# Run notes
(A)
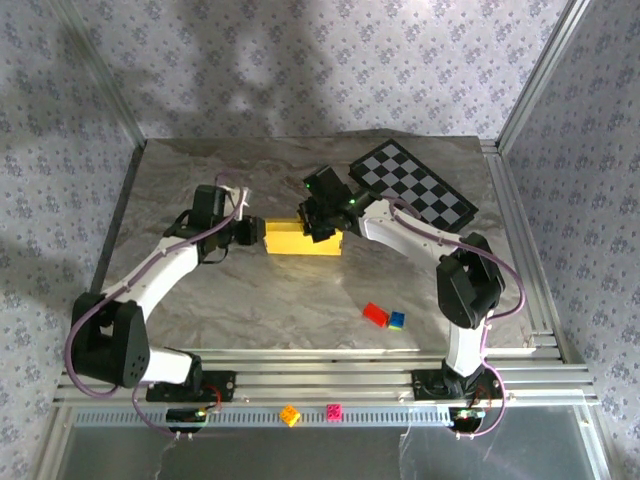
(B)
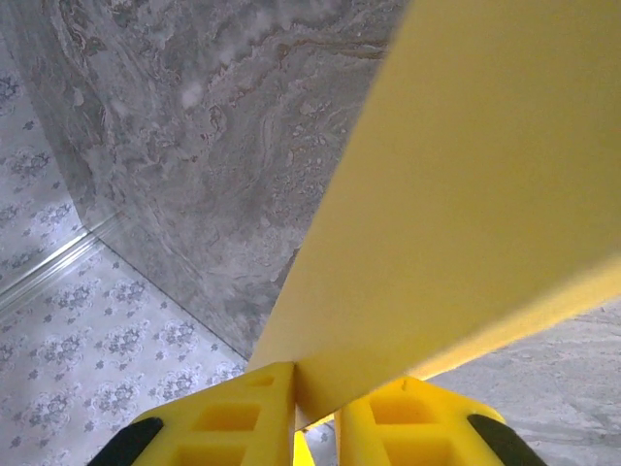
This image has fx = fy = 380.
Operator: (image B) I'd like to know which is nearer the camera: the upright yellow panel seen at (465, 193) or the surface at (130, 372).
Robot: upright yellow panel seen at (465, 193)
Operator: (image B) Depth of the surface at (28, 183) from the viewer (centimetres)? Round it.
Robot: 52
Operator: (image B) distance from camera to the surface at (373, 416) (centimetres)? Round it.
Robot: 6
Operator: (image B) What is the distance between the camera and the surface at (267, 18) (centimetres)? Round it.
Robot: 20
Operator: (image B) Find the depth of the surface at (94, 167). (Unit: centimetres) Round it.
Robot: 47
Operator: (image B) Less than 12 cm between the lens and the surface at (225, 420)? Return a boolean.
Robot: true
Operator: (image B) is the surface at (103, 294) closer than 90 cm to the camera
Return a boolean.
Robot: true
